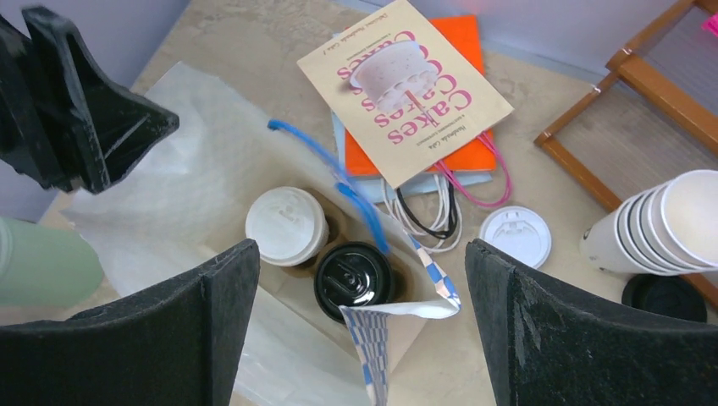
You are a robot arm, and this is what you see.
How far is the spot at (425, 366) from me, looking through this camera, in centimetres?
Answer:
46.5
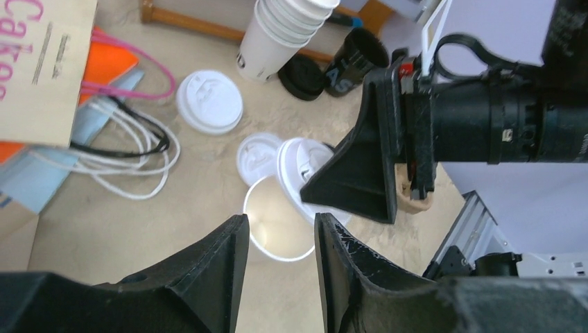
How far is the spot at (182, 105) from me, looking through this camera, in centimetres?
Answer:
37.9
